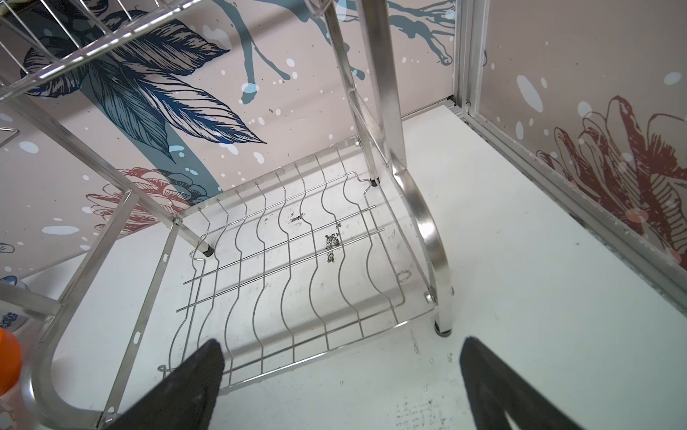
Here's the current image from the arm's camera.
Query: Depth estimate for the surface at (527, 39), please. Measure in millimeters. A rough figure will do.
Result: It's about 340 mm away.
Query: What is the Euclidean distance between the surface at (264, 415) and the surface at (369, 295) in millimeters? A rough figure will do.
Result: Roughly 158 mm.
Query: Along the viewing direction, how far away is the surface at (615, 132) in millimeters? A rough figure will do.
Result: It's roughly 273 mm from the lens.
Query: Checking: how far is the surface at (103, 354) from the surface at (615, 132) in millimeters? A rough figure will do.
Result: The distance is about 726 mm.
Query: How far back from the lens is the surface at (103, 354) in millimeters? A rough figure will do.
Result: Roughly 356 mm from the viewpoint.
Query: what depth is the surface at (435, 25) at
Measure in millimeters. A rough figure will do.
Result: Roughly 433 mm from the viewpoint.
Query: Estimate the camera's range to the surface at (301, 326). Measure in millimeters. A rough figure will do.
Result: About 293 mm.
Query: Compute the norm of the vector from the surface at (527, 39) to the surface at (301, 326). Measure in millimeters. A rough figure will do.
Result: Best guess: 477 mm.
